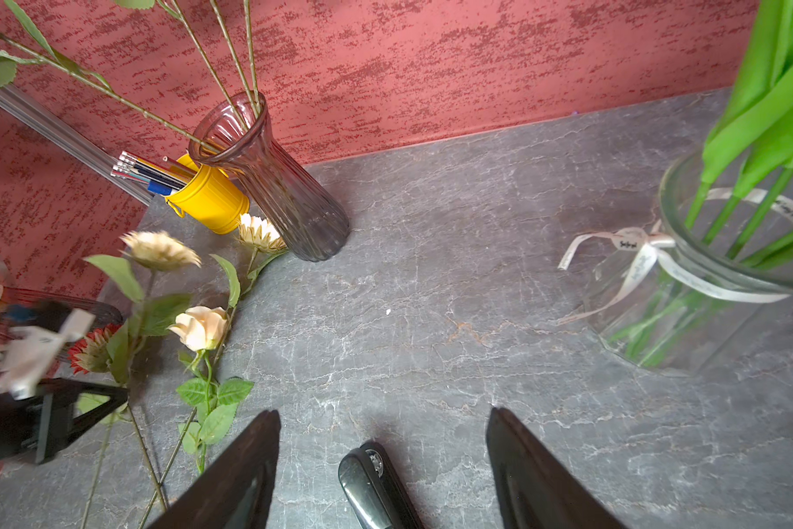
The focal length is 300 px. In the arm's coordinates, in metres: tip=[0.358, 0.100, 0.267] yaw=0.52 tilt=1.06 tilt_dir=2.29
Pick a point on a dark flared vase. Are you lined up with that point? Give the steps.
Dark flared vase: pixel (306, 214)
Where the gripper would land if lowered straight down: (466, 450)
Offset right in the image ≈ -0.160 m
Offset up in the image ≈ 0.247 m
Image right, in the arm's axes = (cos(yaw), sin(yaw)) = (cos(0.52), sin(0.52)) = (0.868, 0.497)
Image up, in the arm's axes = (-sin(yaw), cos(yaw)) = (-0.497, 0.868)
Move = offset right × image right + offset up × image up = -0.160 × (0.868, 0.497) + 0.247 × (-0.497, 0.868) = (-0.262, 0.135) m
Target = tip + move = (0.358, 0.100) + (-0.262, 0.135) = (0.096, 0.235) m
Length of the move = √((-0.262)² + 0.135²) = 0.295 m
Lined up (within 0.02 m)? 0.295 ≥ 0.02, so no
